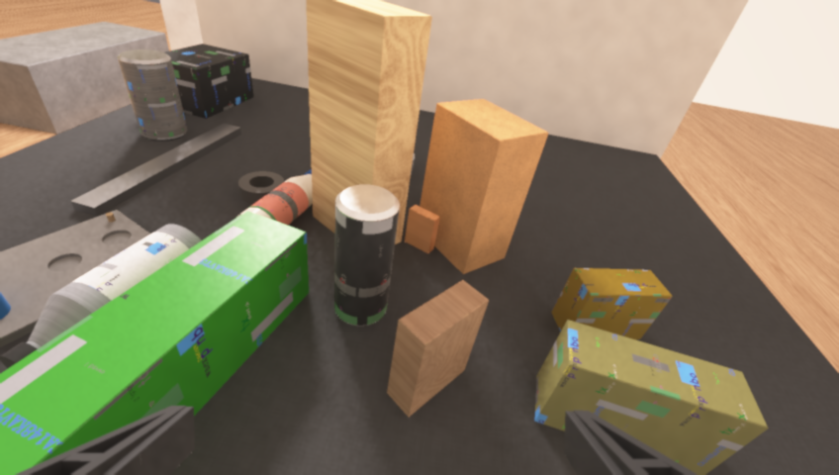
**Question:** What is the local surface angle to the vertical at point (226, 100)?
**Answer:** about 0°

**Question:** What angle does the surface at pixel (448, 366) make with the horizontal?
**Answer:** about 90°

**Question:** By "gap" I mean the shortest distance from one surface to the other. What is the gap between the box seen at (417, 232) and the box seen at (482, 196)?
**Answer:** about 0.2 inches

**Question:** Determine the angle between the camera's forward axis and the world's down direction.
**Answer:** about 53°

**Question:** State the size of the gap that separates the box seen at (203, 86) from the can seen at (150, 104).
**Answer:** about 2.1 inches

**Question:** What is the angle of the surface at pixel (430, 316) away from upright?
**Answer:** about 90°

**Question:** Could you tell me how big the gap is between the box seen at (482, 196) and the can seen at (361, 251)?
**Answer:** about 4.2 inches

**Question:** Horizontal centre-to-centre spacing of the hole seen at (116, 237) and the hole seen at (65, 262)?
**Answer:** about 2.0 inches

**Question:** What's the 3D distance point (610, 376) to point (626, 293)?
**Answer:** about 4.8 inches

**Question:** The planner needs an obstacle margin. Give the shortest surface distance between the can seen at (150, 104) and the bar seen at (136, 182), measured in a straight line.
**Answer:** about 1.3 inches

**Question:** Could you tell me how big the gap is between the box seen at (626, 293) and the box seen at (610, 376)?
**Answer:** about 2.2 inches

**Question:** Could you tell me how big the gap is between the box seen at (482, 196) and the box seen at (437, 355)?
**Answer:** about 4.6 inches

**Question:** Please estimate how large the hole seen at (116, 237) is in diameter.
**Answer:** about 1.0 inches

